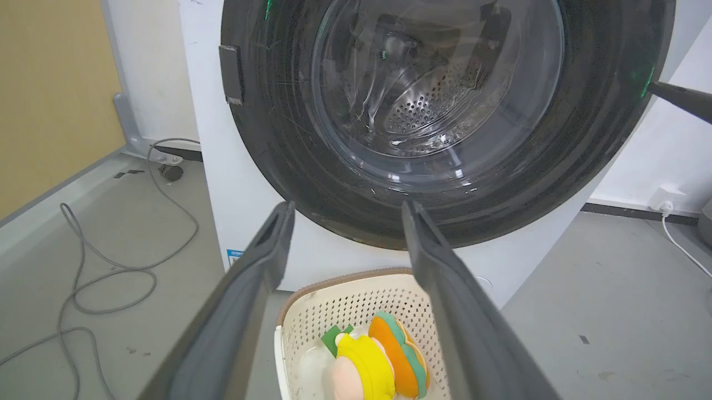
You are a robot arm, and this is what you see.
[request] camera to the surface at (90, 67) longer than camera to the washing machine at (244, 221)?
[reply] Yes.
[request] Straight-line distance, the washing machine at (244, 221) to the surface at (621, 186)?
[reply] 135.8 centimetres.
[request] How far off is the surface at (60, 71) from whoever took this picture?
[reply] 64.4 centimetres.
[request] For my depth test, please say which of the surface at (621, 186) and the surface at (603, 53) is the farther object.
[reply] The surface at (621, 186).
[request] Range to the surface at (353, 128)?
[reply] 42.3 centimetres.
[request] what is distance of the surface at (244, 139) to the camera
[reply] 35.3 centimetres.
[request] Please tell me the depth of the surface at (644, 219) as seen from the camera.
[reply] 107.7 centimetres.
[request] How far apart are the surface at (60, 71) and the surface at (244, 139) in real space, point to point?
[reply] 71.5 centimetres.
